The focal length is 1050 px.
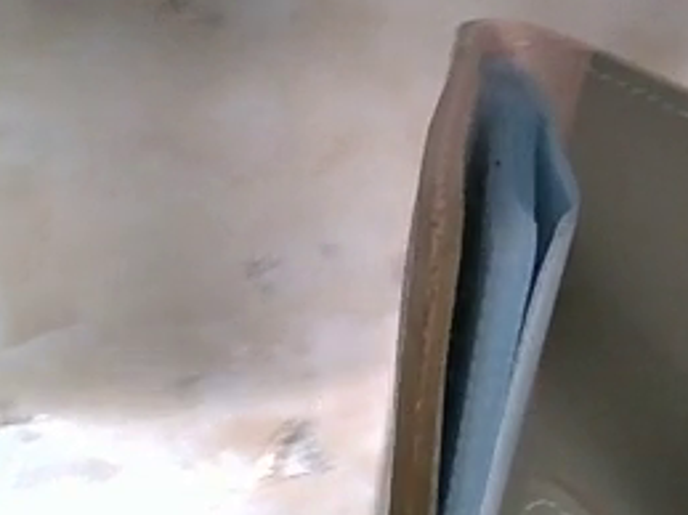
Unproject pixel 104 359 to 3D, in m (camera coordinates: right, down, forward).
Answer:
(-0.045, 0.019, 0.200)

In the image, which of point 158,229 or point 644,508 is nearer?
point 644,508

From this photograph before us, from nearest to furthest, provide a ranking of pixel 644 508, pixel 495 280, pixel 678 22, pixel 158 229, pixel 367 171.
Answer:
pixel 495 280
pixel 644 508
pixel 158 229
pixel 367 171
pixel 678 22

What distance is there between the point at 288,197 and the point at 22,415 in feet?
0.217

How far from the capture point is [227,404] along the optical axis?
0.217 m

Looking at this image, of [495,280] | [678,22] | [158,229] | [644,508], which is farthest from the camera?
[678,22]

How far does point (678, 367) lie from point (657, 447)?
0.011 meters

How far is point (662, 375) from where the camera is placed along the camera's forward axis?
0.132 metres

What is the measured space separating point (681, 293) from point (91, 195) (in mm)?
110

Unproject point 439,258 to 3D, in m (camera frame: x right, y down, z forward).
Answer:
(0.009, 0.000, 0.094)

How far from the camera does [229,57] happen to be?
0.665 feet

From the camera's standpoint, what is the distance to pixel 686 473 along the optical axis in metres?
0.130

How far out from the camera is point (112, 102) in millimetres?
191

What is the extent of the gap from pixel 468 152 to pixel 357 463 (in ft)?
0.488

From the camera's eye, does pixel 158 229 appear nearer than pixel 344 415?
Yes

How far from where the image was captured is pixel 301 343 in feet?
0.739

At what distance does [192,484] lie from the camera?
216 millimetres

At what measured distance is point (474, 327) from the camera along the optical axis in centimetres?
9.8

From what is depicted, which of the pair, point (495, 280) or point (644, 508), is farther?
point (644, 508)

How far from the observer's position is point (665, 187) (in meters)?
0.130

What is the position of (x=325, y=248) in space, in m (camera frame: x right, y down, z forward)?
(-0.004, -0.002, 0.224)

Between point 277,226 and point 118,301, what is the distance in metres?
0.036

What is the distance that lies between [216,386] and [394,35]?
0.083 meters
